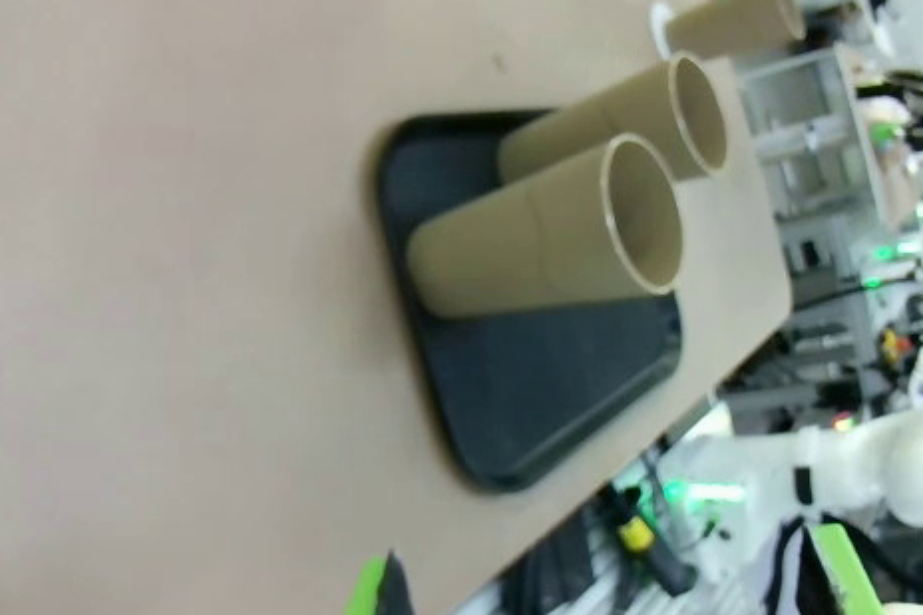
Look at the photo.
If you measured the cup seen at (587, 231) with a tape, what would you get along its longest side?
0.164 m
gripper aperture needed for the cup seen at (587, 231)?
0.071 m
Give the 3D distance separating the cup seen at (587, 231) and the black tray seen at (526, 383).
0.195 m
